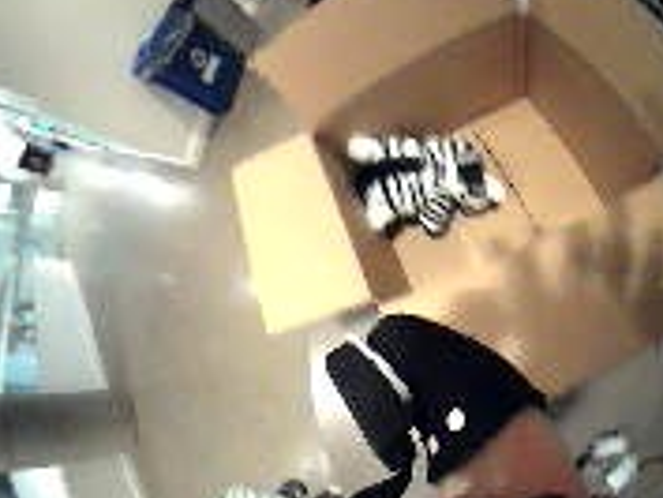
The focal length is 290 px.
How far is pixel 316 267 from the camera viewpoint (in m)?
0.261

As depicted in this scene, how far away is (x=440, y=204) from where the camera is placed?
1.098 feet

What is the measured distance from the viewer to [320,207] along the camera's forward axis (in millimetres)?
281

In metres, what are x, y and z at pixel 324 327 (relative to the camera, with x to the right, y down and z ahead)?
(-0.010, 0.120, 0.432)

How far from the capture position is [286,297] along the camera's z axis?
0.849ft

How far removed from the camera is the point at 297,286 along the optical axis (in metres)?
0.259

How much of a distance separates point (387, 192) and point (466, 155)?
0.104 m

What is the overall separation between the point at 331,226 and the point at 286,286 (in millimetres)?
69

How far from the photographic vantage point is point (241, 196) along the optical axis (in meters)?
0.313

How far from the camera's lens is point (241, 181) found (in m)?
0.320

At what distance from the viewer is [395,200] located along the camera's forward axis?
0.339 m

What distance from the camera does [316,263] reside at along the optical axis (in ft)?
0.859

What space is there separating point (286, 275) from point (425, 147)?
0.753 ft

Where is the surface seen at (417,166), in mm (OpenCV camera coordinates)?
(101, -98, 335)

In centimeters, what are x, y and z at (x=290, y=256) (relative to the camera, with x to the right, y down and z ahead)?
(-3.8, 0.7, 27.2)

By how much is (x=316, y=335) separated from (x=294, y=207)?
0.230 meters
